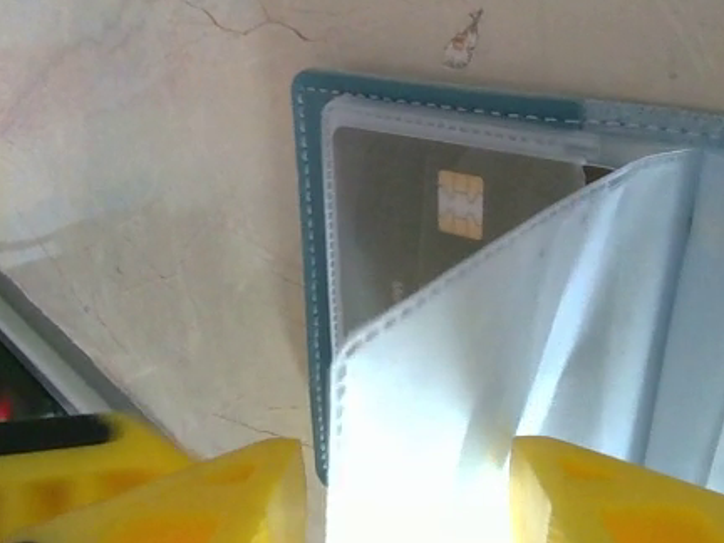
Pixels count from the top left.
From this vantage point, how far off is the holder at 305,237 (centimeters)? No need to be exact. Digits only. 14
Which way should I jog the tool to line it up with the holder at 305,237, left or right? left
